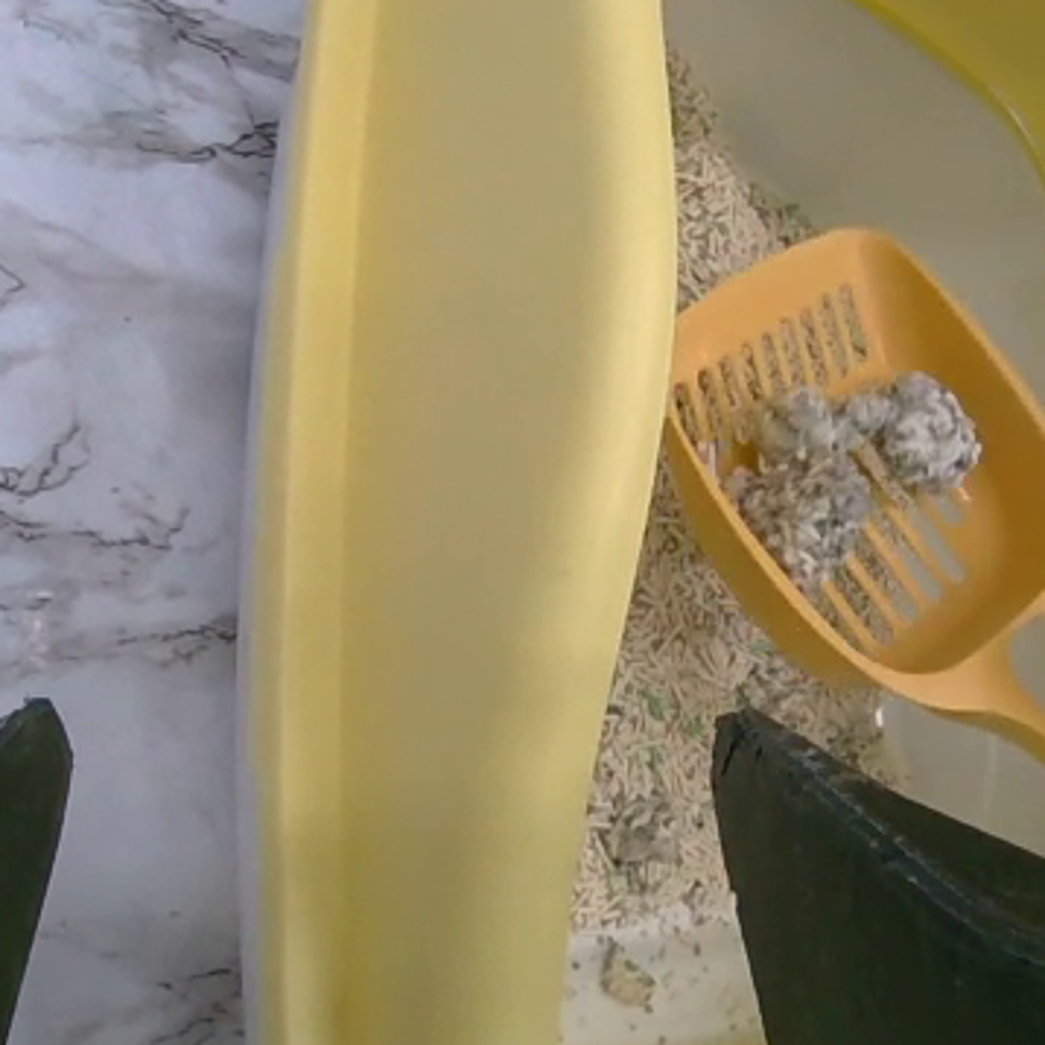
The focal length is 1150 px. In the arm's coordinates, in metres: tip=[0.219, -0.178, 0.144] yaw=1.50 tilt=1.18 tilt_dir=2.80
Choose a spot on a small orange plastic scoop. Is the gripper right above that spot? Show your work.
Small orange plastic scoop: at (955, 567)
Spot straight below the gripper: (90, 786)
Gap right in the image: about 0.176 m
Gap up in the image: about 0.053 m
Image right, in the arm's axes = (cos(yaw), sin(yaw)) = (cos(1.50), sin(1.50)) = (0.071, 0.997)
Image up, in the arm's axes = (-sin(yaw), cos(yaw)) = (-0.997, 0.071)
Move = gap right * image right + gap up * image up = 0.176 * (0.071, 0.997) + 0.053 * (-0.997, 0.071) = (-0.040, 0.179) m
New position = tip + move = (0.219, -0.178) + (-0.040, 0.179) = (0.179, 0.001) m
Length of the move = sqrt((-0.040)^2 + 0.179^2) = 0.183 m
Lined up (within 0.02 m)? 0.183 >= 0.02, so no
